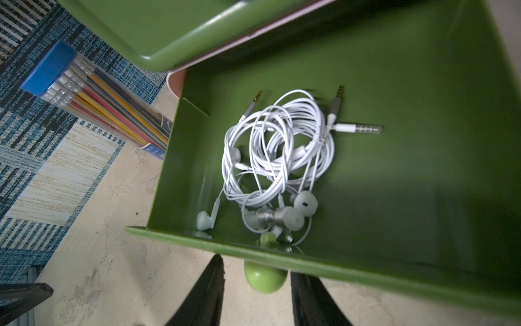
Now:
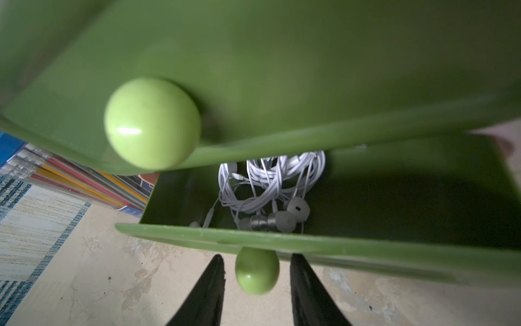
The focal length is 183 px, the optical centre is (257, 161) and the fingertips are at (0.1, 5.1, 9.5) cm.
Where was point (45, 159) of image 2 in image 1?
[81, 87]
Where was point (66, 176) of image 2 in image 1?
[101, 109]
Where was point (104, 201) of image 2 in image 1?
[131, 138]
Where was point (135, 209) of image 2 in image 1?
[157, 148]
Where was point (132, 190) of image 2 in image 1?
[154, 130]
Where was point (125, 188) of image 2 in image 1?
[149, 127]
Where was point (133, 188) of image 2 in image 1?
[156, 128]
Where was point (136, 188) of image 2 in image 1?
[158, 128]
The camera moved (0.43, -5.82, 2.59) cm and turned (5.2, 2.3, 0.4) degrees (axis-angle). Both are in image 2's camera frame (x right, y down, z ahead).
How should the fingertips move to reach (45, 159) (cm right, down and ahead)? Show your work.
In image 1: (81, 87)
Lens distortion: small, but non-square pixels can throw off triangulation
Depth ≈ 19.5 cm
Right of the camera = (x - centre x) · depth / focal length = (45 - 257) · 19.5 / 183 = -22.6 cm
Down from the camera = (y - centre y) · depth / focal length = (159 - 161) · 19.5 / 183 = -0.2 cm
From the fingertips = (right, down, depth) - fingertips = (-22.6, -0.2, 19.5) - (0.1, 5.1, 9.5) = (-22.7, -5.3, 10.0) cm
Between the fingers? no
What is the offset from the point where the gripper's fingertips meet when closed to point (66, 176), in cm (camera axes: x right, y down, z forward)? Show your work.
In image 1: (101, 109)
Lens distortion: small, but non-square pixels can throw off triangulation
Depth ≈ 21.2 cm
Right of the camera ≈ -22.2 cm
Down from the camera ≈ 1.6 cm
From the fingertips = (right, down, depth) - fingertips = (-22.2, 1.6, 21.2) - (0.1, 5.1, 9.5) = (-22.3, -3.5, 11.7) cm
Between the fingers? no
